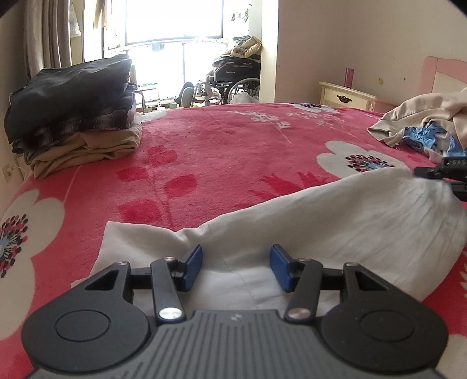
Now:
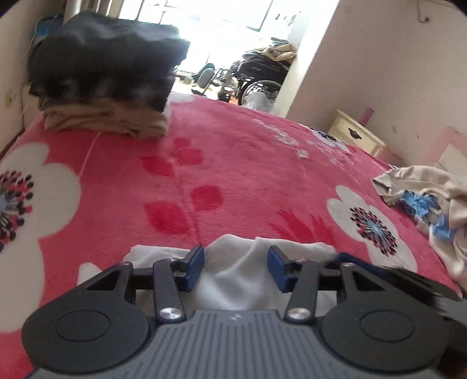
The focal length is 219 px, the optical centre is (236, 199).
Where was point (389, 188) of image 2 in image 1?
[388, 132]
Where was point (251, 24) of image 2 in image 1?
[211, 33]
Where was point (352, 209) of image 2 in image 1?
[348, 157]
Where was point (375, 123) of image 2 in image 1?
[361, 82]
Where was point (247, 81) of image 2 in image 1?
[226, 86]
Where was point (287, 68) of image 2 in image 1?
[258, 60]
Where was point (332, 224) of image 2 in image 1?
[326, 175]
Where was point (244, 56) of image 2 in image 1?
[214, 64]
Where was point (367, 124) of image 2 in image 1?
[353, 84]
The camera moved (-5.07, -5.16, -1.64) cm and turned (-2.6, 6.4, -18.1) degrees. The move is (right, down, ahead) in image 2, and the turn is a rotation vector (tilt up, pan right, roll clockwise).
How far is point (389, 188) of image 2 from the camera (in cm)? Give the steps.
Match in image 1: (388, 132)
Lens distortion: too large to triangulate
Estimated depth: about 61.1 cm
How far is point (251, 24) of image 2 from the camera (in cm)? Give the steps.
Match in image 1: (211, 33)
Lens distortion: too large to triangulate
Estimated depth: about 253.5 cm
